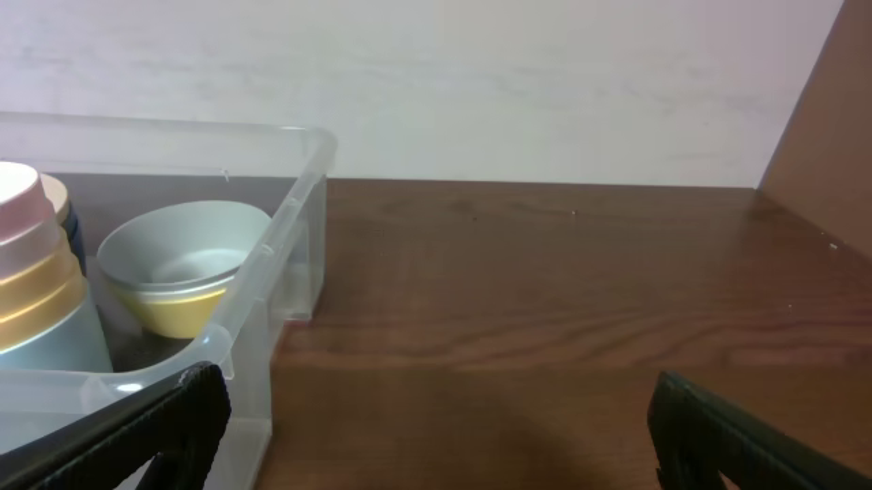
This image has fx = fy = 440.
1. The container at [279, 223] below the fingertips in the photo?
No
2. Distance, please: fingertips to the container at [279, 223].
About 16.0 cm
